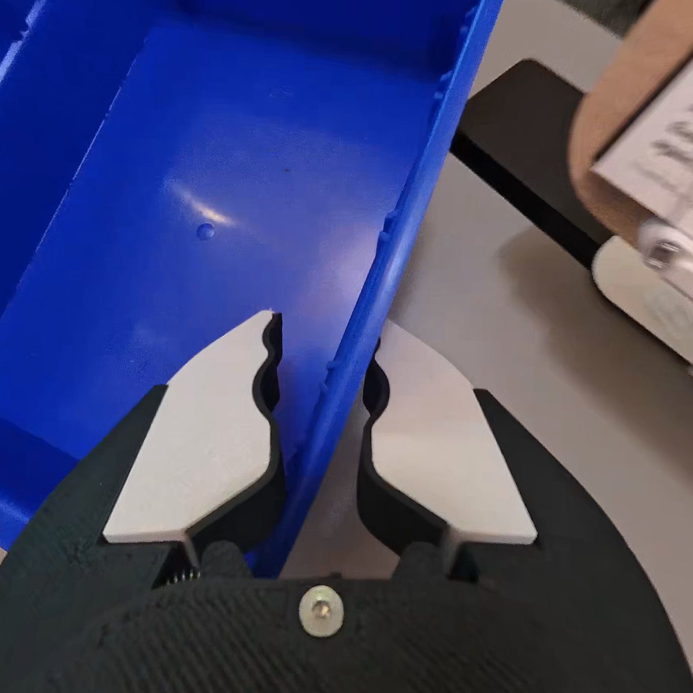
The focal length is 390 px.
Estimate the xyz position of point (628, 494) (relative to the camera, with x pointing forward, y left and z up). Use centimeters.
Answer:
(25.2, -17.0, -9.0)

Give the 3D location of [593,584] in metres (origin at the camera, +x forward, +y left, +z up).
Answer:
(0.060, -0.035, -0.034)

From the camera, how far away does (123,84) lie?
0.21m

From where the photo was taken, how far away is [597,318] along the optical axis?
28.2 cm

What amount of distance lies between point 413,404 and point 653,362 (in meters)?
0.26

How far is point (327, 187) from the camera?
7.72 inches

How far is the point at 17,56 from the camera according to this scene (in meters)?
0.17

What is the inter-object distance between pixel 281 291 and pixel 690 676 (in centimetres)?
17.2

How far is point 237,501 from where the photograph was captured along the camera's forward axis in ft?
0.22

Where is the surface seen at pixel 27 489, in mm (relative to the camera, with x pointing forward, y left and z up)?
(147, 129, -57)

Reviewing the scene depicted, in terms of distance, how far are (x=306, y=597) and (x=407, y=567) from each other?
0.02 metres

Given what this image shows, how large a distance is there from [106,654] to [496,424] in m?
0.08

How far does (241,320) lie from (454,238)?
0.626ft

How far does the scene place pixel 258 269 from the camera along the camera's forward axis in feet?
0.63

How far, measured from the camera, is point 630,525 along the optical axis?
0.811 feet

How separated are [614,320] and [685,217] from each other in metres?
0.12

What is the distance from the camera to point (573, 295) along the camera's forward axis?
28.7 centimetres

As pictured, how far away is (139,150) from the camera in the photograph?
209 millimetres
